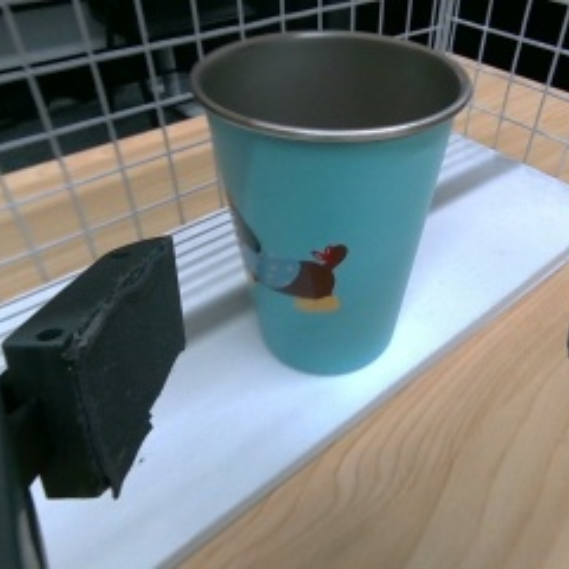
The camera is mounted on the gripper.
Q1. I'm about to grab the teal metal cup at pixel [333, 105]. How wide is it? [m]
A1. 0.068 meters

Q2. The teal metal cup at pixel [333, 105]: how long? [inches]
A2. 4.5 inches

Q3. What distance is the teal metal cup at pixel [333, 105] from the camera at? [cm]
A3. 20.1 centimeters

